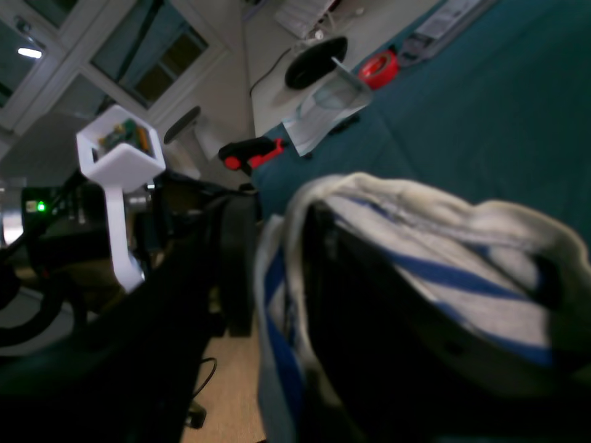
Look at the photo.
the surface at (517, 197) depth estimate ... 0.22 m
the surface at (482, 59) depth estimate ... 0.28 m
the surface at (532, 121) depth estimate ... 0.23 m
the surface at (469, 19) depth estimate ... 0.31 m
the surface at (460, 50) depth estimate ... 0.30 m
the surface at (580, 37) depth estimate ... 0.24 m
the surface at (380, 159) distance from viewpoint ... 0.30 m
